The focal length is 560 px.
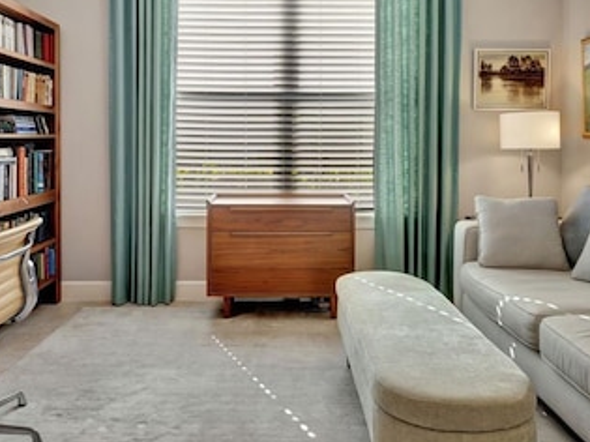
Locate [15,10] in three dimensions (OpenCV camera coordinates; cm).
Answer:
(-171, -129, 321)

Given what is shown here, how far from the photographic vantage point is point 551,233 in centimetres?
324

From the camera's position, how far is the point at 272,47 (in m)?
4.03

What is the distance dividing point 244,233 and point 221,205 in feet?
0.78

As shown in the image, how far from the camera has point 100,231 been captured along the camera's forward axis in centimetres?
410

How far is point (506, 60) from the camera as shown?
4046 millimetres

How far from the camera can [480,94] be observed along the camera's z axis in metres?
4.07

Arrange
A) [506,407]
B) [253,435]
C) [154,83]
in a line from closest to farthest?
[506,407], [253,435], [154,83]

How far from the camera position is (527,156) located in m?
4.05

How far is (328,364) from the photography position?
3055mm

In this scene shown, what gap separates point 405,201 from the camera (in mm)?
4030

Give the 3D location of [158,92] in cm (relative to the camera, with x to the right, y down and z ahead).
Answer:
(-98, -92, 385)

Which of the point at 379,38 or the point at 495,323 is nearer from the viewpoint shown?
the point at 495,323

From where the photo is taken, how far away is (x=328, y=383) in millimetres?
2820

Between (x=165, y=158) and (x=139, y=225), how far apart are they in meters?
0.52

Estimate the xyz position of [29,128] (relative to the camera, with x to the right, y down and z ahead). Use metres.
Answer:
(-1.76, -0.62, 3.55)

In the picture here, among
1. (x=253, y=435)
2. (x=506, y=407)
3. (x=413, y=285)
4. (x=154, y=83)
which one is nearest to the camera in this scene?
(x=506, y=407)

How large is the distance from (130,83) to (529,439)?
3249 millimetres

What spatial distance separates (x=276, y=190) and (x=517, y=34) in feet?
7.01

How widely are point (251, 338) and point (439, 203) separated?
166cm

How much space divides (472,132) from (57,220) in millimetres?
3102

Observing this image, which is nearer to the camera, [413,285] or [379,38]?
[413,285]

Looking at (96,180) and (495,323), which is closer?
(495,323)
